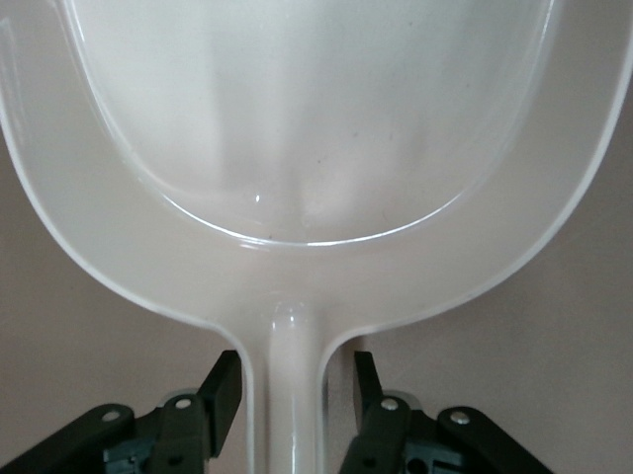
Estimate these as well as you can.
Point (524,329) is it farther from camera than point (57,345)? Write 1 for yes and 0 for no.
0
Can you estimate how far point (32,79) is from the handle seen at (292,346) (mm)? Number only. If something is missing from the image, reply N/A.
145
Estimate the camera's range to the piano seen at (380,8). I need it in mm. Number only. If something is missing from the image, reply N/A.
N/A
